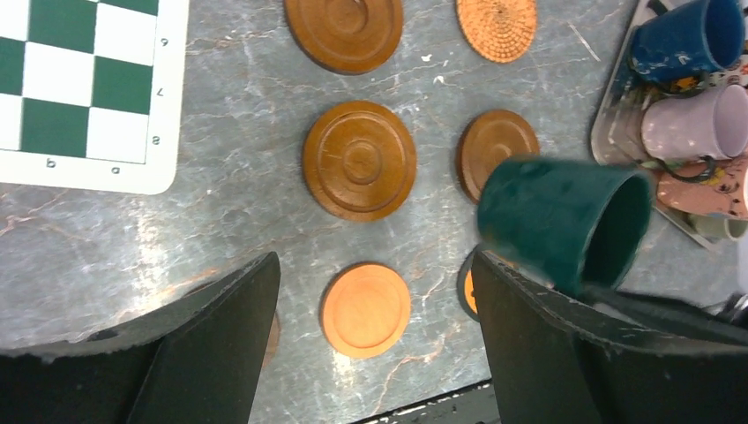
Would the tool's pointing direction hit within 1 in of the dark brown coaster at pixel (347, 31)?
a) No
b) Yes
a
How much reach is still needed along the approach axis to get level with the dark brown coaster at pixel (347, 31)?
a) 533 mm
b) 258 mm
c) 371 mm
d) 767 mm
b
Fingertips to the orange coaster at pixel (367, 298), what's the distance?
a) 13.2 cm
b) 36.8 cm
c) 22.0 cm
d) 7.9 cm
c
